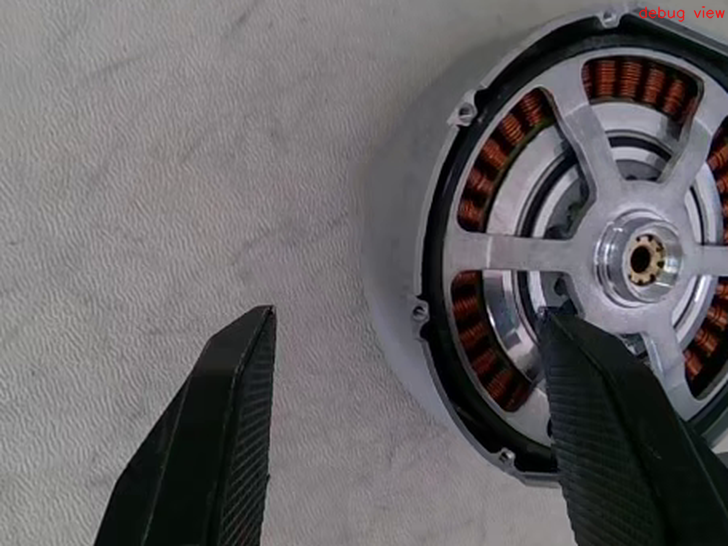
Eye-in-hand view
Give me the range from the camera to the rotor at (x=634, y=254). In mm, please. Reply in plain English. 127 mm from the camera.
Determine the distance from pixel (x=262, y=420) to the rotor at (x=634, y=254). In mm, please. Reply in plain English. Looks like 80 mm.
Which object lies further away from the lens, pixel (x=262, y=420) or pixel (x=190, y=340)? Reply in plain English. The more distant is pixel (x=190, y=340).
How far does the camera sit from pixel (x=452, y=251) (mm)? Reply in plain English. Maybe 116 mm.
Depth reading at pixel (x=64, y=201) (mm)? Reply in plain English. Around 115 mm.
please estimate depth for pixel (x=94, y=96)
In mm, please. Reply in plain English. Its depth is about 115 mm.
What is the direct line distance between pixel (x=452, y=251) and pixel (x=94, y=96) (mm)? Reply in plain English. approx 73 mm
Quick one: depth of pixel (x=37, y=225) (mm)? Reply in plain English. Looks like 114 mm.
